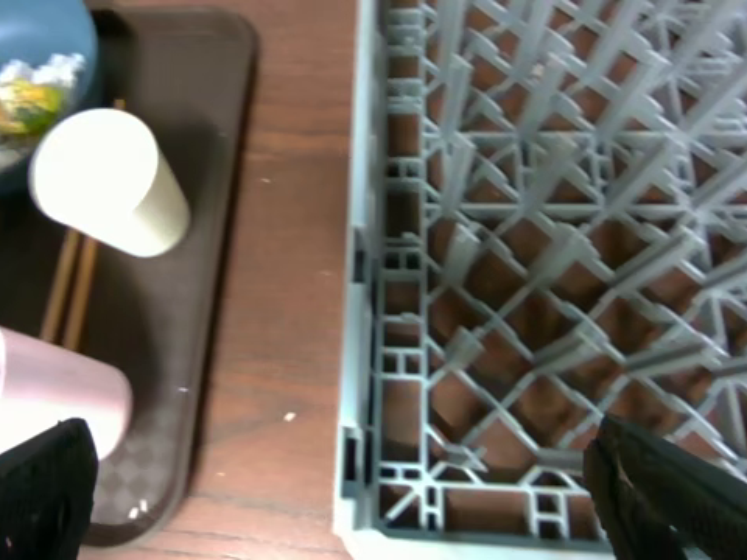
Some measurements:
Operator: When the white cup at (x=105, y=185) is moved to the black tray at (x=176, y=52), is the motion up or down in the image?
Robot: up
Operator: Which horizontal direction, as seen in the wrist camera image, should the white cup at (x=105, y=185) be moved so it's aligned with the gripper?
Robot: right
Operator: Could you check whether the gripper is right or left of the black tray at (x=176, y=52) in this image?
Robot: right
